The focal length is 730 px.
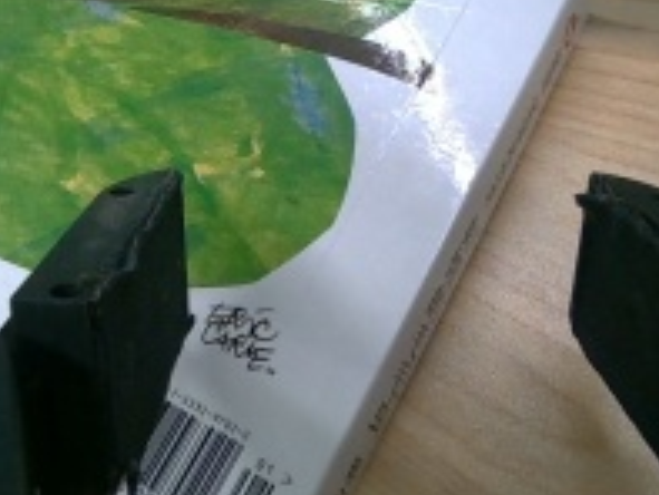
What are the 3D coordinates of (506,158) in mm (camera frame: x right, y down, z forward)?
(30, -15, 125)

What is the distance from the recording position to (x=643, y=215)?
0.266ft

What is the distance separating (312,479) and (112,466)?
0.106ft

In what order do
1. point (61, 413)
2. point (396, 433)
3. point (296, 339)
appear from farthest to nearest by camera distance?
point (396, 433), point (296, 339), point (61, 413)

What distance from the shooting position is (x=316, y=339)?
9.9cm

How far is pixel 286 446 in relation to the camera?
96 mm

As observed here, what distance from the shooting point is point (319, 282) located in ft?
0.334

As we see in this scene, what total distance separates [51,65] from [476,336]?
84mm

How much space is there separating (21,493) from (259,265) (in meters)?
0.055

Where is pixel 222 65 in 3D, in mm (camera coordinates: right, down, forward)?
(-17, -30, 117)

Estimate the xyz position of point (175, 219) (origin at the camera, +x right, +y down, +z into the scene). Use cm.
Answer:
(-1.9, -0.4, 9.1)

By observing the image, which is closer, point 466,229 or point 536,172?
point 466,229

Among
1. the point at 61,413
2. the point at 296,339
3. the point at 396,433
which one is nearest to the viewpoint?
the point at 61,413

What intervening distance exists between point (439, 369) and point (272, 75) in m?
0.056

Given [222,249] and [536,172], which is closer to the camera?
[222,249]

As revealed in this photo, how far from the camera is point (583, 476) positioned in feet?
0.365

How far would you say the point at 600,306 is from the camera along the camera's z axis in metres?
0.088

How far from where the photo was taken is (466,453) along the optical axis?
0.116 m

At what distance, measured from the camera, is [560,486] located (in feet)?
0.365

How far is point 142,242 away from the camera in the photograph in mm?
80

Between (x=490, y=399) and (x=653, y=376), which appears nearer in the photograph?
(x=653, y=376)

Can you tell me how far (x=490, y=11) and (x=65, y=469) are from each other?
0.304 ft
